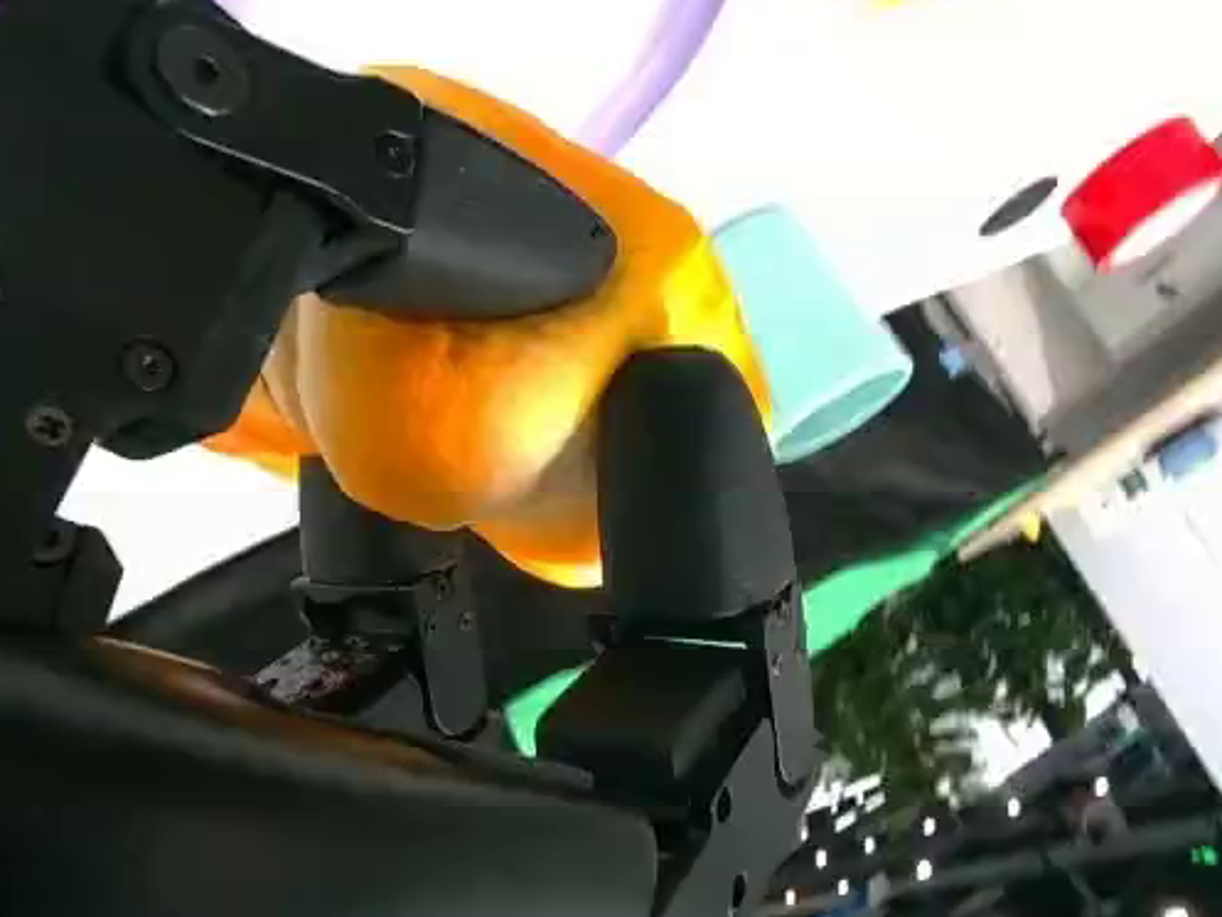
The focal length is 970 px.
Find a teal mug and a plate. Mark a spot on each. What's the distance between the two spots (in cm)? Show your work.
Teal mug: pixel (810, 338), depth ~ 41.7 cm
Plate: pixel (662, 65), depth ~ 27.7 cm
Gap across the image ~ 7.6 cm
Depth gap = 41.7 - 27.7 = 14.0 cm
Total distance = sqrt(gap across the image**2 + depth gap**2) = sqrt(7.6**2 + 14.0**2) = 15.9 cm
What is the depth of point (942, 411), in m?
1.081
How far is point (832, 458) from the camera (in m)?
1.006
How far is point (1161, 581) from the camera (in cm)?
259.6
